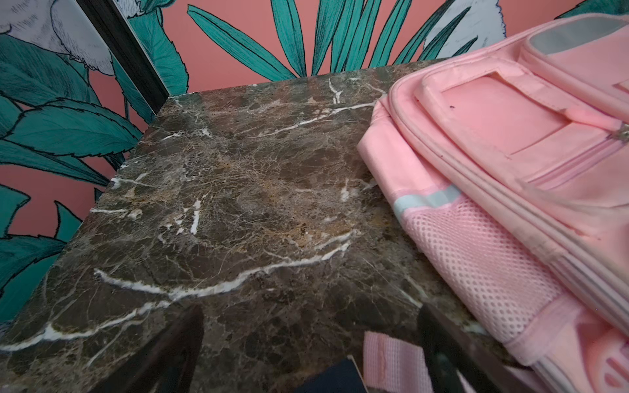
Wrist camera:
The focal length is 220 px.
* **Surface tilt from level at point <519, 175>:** 9 deg
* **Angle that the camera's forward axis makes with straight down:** 38 deg
